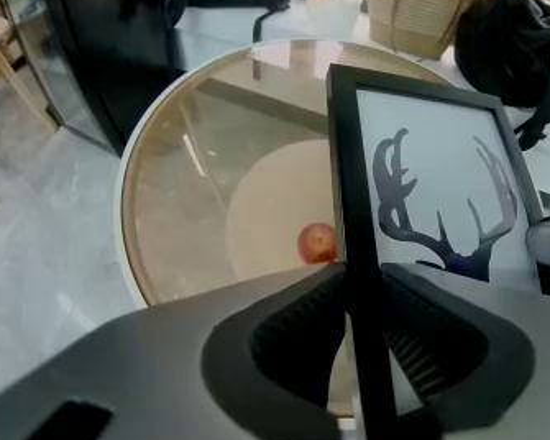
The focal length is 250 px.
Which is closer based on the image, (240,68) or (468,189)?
(468,189)

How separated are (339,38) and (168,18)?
1.629 feet

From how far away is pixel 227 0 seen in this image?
55.2 centimetres

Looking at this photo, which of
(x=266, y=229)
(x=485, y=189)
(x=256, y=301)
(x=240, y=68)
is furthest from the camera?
(x=266, y=229)

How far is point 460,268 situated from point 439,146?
0.070 metres

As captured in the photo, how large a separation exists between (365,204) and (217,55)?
857 millimetres

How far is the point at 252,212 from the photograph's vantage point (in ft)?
1.795

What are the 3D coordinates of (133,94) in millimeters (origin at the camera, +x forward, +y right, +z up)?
(740, -485, 367)

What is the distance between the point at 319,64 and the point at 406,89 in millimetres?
410

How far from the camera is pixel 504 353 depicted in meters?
0.040

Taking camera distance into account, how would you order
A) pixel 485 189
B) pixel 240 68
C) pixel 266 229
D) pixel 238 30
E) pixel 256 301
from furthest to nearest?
pixel 238 30 > pixel 266 229 > pixel 240 68 > pixel 485 189 > pixel 256 301

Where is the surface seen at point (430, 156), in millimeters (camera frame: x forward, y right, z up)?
(113, 84, 31)

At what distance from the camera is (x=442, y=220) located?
0.112 meters

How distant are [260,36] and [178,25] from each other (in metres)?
0.333

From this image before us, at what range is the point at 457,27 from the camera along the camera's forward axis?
1.194 ft

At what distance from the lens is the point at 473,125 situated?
4.38 inches

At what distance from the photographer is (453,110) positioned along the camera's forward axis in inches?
4.42

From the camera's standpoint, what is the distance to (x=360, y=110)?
0.383ft

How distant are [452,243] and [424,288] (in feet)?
0.179

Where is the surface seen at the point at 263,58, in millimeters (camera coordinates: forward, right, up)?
(414, -39, 299)

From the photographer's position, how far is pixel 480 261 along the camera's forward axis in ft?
0.357

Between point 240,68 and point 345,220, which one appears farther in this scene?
point 240,68

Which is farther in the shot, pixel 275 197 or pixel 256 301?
pixel 275 197
